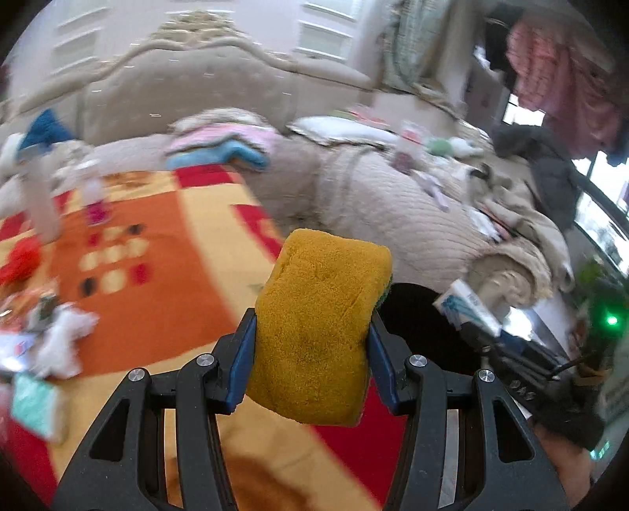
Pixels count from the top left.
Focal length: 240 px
Query: Find how much deeper point <412, 211> is than point <211, 196> in this image. I need it in mm.
Result: 402
Query: between point <170, 90> and point <435, 248> which is further from camera
Result: point <170, 90>
Query: Estimate the camera's range to point <322, 252>. I need it in mm.
Result: 130
Query: Is point <211, 270> less than 190 mm out from the lens? Yes or no?
Result: No
